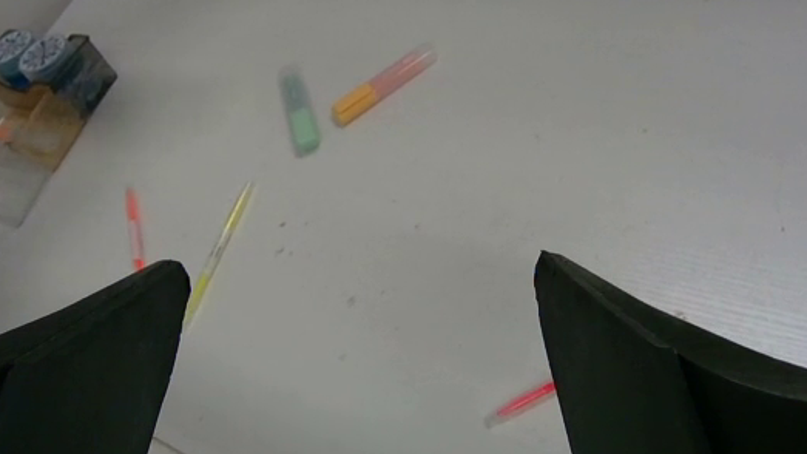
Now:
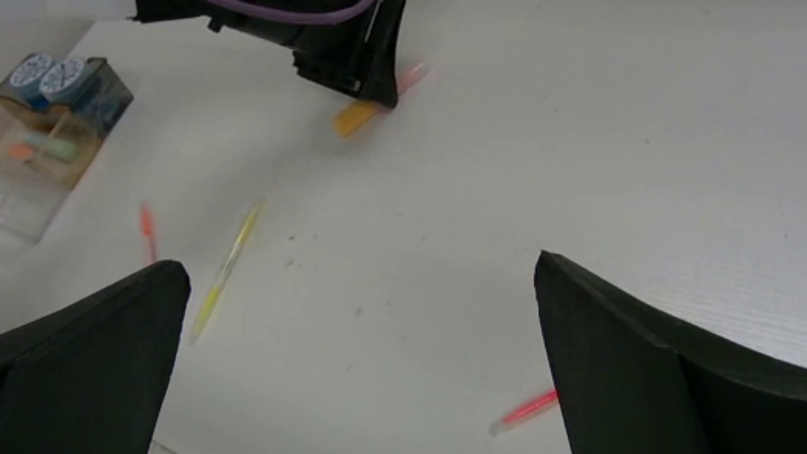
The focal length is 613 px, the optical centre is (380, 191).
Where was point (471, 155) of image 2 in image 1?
[466, 142]
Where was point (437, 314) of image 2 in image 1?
[431, 304]
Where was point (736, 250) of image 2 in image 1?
[733, 243]
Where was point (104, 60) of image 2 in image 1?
[86, 38]
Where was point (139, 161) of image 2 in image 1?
[124, 143]
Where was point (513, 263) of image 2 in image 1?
[509, 252]
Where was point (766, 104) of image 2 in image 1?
[764, 95]
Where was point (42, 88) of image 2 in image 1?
[21, 66]
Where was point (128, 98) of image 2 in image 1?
[112, 77]
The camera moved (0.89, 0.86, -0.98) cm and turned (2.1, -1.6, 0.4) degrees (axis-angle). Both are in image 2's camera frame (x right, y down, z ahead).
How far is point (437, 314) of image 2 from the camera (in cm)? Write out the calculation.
Match in image 1: (431, 304)
Lens distortion: small
Without the rotation = (431, 304) rotated by (-2.1, 1.6, -0.4) degrees = (450, 327)
Shift in x = 450 - 437 = 13 px
Pixels from centre = 450 - 380 = 70 px
Depth = (focal length · move right - pixels from centre · move ahead) / shift = (613 · 0.89 - 70 · (-0.98)) / 13 = (545.57 - (-68.6)) / 13 = 614.17 / 13 = 47.2 cm
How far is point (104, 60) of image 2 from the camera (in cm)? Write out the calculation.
Match in image 1: (86, 38)
Lens distortion: small
Without the rotation = (86, 38) rotated by (-2.1, 1.6, -0.4) degrees = (108, 65)
Shift in y = 65 - 60 = 5 px, too small to triangulate
Estimated depth ≈ 73.1 cm
